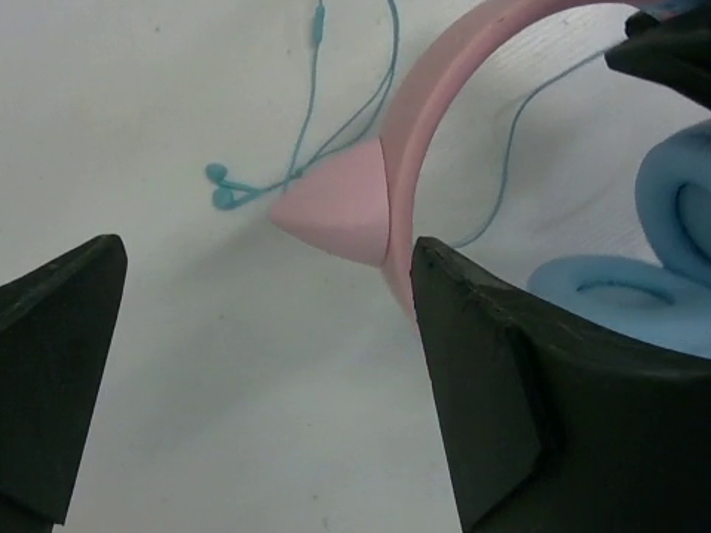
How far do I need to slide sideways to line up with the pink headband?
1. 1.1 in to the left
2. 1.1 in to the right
2
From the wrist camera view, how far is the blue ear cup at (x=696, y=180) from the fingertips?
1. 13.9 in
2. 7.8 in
2
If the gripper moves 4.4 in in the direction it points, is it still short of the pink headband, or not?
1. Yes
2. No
2
